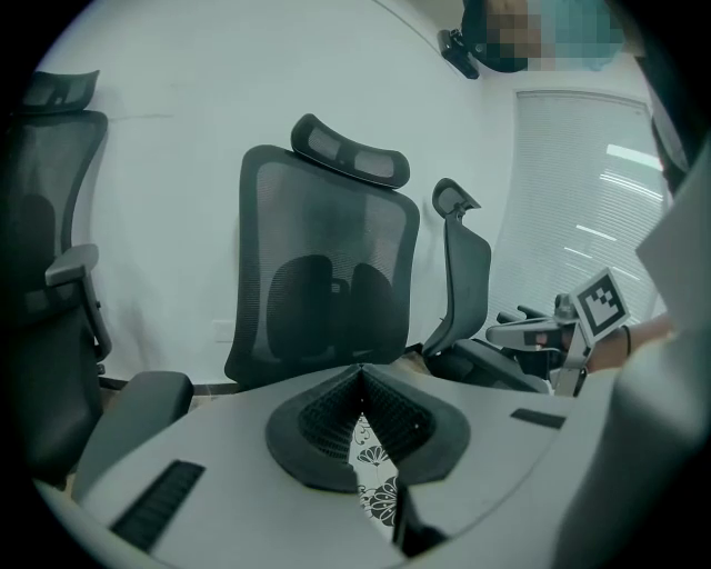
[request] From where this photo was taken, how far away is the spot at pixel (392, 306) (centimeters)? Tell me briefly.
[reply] Roughly 45.1 cm.
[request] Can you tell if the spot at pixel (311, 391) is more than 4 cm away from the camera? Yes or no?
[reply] Yes.
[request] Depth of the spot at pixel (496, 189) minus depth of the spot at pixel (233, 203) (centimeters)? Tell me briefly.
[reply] The spot at pixel (496, 189) sits 46.0 cm further back.
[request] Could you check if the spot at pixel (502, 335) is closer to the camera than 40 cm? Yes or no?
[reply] Yes.
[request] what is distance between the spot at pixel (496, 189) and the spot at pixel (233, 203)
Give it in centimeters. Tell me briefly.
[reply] Best guess: 143.3 cm.
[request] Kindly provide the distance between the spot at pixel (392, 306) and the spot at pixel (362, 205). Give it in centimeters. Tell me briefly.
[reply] 28.5 cm or so.
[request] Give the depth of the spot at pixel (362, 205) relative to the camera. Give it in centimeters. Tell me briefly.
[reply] 42.3 cm, roughly.
